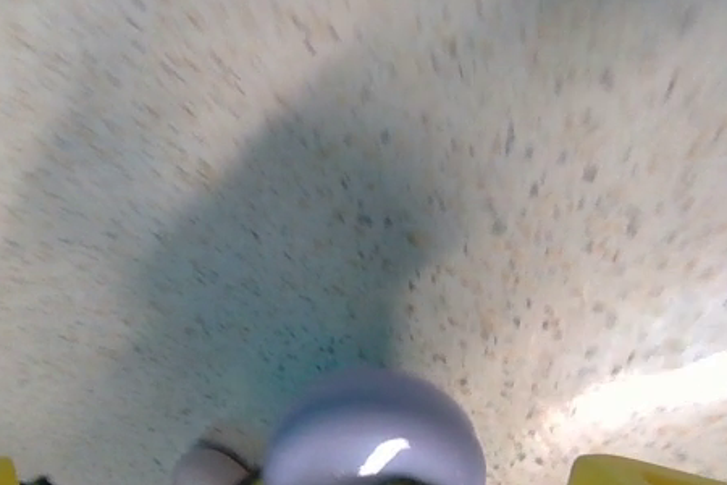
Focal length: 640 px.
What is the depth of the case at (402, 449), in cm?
13.6
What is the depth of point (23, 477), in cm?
49.1
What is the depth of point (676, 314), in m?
0.155
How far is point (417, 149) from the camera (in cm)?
17.2
